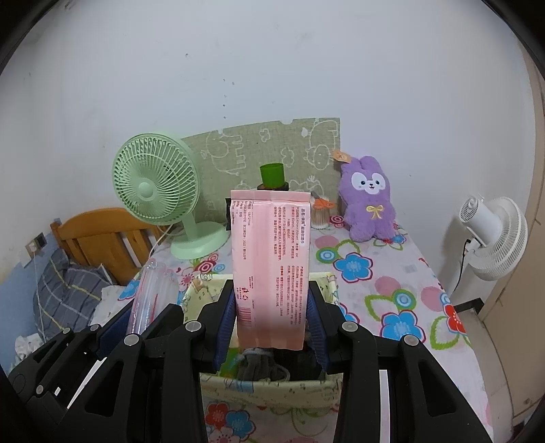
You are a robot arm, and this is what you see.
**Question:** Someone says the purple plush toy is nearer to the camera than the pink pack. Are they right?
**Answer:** No

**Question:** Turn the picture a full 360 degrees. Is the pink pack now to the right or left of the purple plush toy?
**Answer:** Left

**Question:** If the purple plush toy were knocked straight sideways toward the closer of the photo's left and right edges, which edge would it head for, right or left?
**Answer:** Right

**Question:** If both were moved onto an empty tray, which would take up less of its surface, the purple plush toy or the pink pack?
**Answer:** The pink pack

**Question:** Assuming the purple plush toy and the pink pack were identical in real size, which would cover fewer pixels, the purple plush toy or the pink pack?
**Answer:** The purple plush toy

